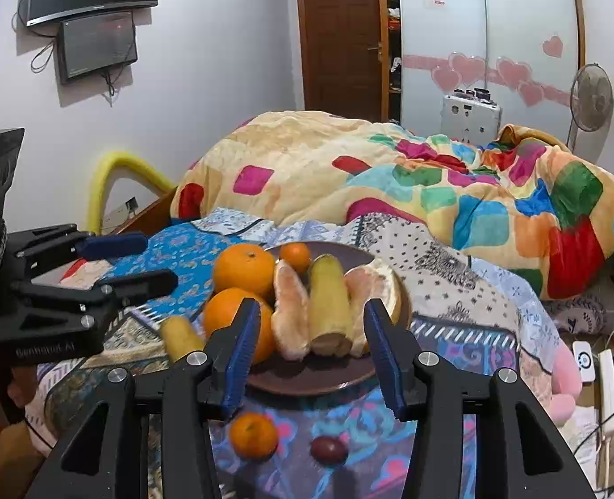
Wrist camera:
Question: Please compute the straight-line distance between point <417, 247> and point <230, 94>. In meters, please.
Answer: 1.866 meters

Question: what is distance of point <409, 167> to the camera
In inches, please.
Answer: 26.3 inches

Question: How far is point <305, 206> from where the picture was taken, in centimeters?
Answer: 54.7 centimeters

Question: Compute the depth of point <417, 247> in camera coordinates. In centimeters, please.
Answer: 37.7 centimeters

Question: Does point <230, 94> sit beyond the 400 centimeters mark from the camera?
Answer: No

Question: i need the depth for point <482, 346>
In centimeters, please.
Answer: 20.9 centimeters

